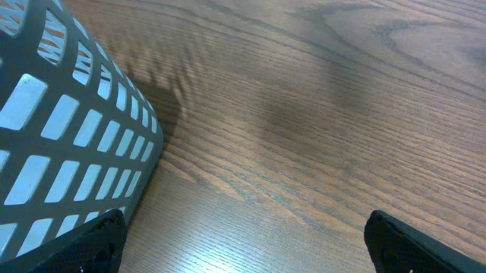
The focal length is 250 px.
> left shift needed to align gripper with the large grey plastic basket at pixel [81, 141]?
yes
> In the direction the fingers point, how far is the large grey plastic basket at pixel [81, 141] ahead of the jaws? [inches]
2.5 inches more.
